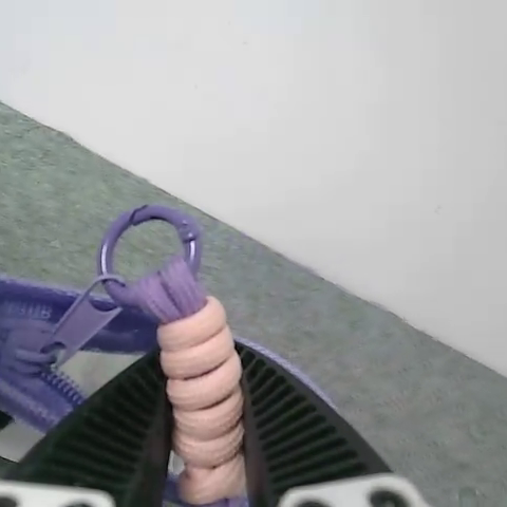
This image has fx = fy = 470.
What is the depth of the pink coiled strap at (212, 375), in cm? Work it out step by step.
Actual size: about 1.6 cm
Edges: (167, 387), (241, 369)
Size in the image = sqrt((241 - 167)^2 + (387 - 369)^2) = 76 px
Depth = focal length * actual size / size in the image = 470 * 1.6 / 76 = 9.9 cm
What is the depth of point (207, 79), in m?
0.469
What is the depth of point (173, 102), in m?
0.492
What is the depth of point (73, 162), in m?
0.520
